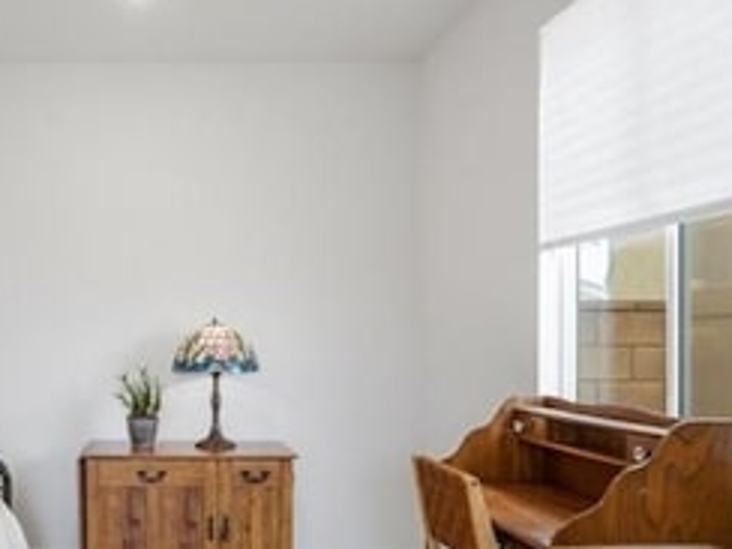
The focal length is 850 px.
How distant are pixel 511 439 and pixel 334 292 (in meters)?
1.60

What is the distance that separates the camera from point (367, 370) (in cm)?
430

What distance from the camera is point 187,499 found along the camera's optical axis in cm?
353

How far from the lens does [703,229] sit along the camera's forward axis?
255cm

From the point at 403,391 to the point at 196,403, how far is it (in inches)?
40.0

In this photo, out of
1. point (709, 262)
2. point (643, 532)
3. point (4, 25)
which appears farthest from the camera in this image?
point (4, 25)

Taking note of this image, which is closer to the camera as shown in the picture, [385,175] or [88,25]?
[88,25]

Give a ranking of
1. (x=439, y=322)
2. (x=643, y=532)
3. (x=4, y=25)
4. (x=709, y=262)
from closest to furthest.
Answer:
(x=643, y=532) → (x=709, y=262) → (x=4, y=25) → (x=439, y=322)

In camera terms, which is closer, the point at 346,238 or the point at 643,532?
the point at 643,532

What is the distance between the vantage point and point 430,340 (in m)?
4.25

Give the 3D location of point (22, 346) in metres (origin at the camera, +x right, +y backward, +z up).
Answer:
(-1.66, -3.87, -0.34)

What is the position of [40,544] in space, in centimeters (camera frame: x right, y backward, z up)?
(-156, -381, -131)

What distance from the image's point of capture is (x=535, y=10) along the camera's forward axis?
10.8 feet

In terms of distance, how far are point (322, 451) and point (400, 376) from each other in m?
0.53

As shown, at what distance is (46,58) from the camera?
394cm

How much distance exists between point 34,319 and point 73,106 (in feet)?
3.46

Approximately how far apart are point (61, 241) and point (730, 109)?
9.21ft

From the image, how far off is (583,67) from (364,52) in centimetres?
147

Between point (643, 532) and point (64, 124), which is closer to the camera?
point (643, 532)

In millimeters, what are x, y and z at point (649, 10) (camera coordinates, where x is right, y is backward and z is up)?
(723, -2676, 709)

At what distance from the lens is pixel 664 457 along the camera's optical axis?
6.78 ft

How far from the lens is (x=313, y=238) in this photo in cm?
427

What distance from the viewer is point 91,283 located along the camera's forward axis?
397 cm
